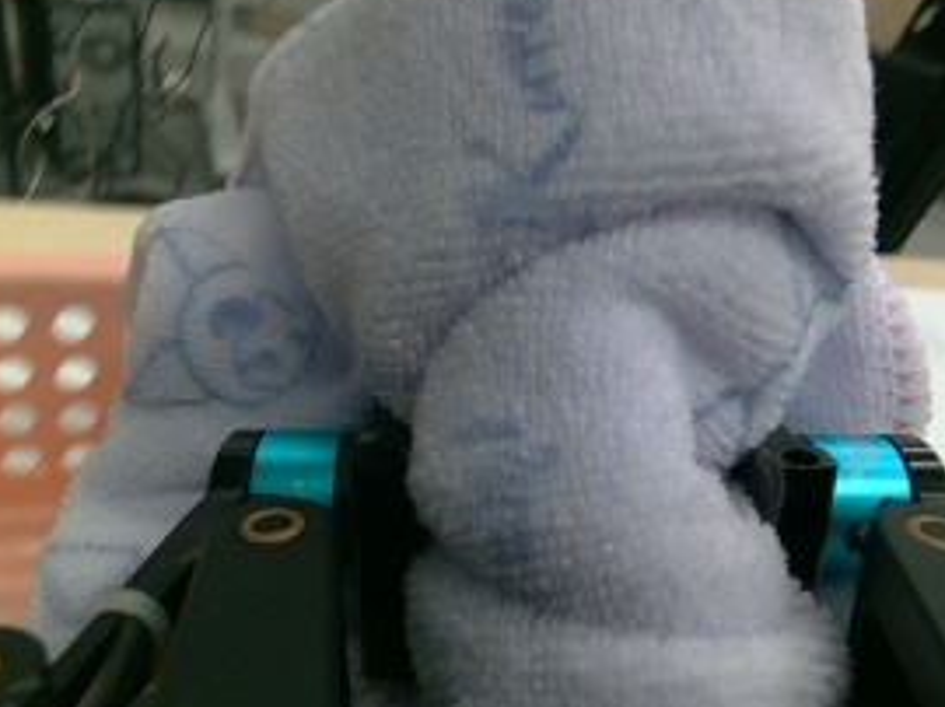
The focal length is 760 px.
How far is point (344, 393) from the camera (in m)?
0.095
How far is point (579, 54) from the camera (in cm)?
6.9
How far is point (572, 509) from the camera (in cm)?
6.7
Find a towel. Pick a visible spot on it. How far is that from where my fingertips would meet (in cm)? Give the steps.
Where the fingertips would meet: pixel (552, 417), depth ≈ 11.4 cm
Towel: pixel (530, 243), depth ≈ 7.2 cm
Ahead = object depth − fingertip depth = 7.2 − 11.4 = -4.2 cm
Right of the fingertips ≈ -0.6 cm
Down from the fingertips ≈ -1.9 cm
Straight-line distance = √(ahead² + right² + down²) = √((-4.2)² + (-0.6)² + (-1.9)²) = 4.6 cm
